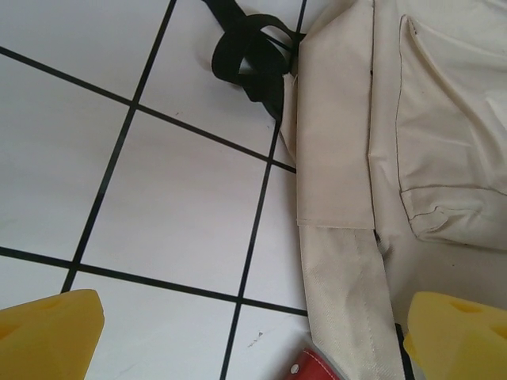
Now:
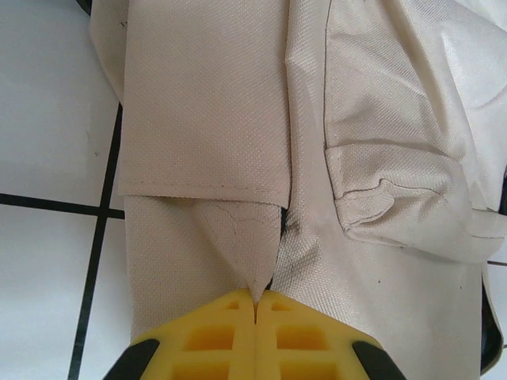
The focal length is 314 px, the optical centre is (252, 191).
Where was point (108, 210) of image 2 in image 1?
[272, 160]
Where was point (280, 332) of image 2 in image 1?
on the gripper
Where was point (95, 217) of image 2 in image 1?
[266, 162]
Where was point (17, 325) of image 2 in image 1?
[227, 212]
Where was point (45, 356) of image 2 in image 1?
[238, 234]
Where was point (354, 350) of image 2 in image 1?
on the gripper
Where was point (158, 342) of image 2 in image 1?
on the gripper
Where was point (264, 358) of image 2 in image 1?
on the gripper
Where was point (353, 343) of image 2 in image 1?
on the gripper
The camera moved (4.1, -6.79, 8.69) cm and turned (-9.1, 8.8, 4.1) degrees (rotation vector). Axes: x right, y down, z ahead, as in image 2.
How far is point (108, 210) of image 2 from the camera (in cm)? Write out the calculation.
Match in image 1: (272, 160)
Lens distortion: small
Corrected for the turn = (272, 160) rotated by (9.1, -8.8, -4.1) degrees = (219, 109)
Parallax in x = 219 - 108 = 111 px
Pixels from centre = 219 - 252 = -33 px
Depth = (focal length * move right - pixels from centre * move ahead) / parallax = (314 * 4.1 - (-33) * 8.69) / 111 = (1287.4 - (-286.77)) / 111 = 1574.17 / 111 = 14.2 cm
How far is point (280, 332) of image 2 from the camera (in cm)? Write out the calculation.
Match in image 1: it moves with the camera, so can't triangulate
Depth by eye ~ 7.0 cm
